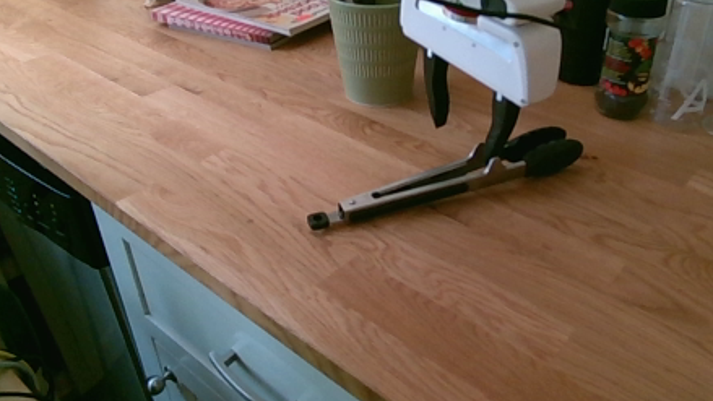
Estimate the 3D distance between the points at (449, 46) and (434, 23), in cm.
2.9
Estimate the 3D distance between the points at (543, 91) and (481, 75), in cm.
6.8
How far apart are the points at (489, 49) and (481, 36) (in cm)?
1.7
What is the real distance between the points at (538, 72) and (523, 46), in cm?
2.9
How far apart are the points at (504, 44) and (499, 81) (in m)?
0.04
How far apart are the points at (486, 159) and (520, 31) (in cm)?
16.7
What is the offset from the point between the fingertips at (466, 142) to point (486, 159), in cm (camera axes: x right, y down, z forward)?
1.7, 1.9, -3.8
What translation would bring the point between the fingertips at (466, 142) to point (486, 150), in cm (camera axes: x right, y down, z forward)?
1.6, 0.9, -4.3
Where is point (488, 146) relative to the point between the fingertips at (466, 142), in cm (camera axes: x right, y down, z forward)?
1.8, 0.6, -4.8
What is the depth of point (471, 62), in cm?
62.4
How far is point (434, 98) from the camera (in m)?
0.71
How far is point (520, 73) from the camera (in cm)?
57.2
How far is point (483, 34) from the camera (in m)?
0.60
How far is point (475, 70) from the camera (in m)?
0.62
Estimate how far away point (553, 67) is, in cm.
57.2
